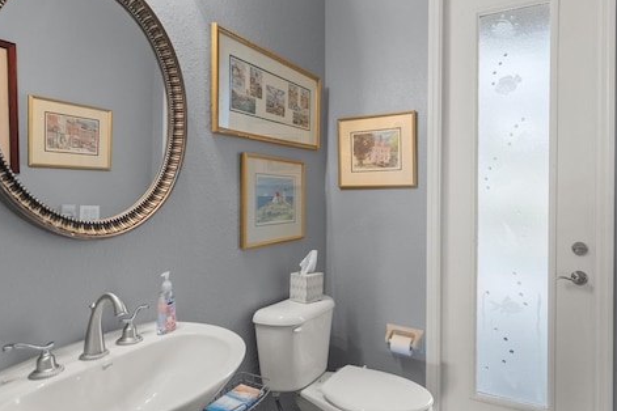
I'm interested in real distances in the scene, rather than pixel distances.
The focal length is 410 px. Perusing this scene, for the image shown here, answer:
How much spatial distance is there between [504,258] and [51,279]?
1.81 m

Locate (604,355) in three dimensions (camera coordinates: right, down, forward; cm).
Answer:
(127, 64, 171)

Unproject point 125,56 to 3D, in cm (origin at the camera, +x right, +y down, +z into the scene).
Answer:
(-57, -47, 133)

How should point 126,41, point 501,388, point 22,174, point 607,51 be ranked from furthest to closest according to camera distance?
point 501,388 > point 607,51 > point 126,41 > point 22,174

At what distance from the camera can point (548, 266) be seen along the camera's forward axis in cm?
184

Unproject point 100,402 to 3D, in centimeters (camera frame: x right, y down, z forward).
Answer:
(-54, 51, 117)

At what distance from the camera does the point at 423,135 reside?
6.82 ft

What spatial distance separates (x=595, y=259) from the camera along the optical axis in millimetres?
1728

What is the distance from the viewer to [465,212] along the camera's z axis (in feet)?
6.64

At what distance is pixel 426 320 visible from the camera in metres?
2.10

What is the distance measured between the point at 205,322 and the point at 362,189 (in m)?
1.08

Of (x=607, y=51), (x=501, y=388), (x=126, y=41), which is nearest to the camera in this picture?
(x=126, y=41)

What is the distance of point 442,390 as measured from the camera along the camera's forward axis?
6.94ft

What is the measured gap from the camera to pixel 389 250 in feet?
7.23

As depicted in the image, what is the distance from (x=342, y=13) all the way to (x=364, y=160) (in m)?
0.86

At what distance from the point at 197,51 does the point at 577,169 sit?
169 centimetres

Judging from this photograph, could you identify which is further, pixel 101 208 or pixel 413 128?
pixel 413 128

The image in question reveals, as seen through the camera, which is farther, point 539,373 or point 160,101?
point 539,373

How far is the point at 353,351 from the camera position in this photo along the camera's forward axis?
2.34 m

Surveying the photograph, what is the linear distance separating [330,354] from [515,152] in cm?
148

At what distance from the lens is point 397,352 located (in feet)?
6.87

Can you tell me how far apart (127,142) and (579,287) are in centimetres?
192

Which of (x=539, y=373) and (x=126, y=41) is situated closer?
(x=126, y=41)
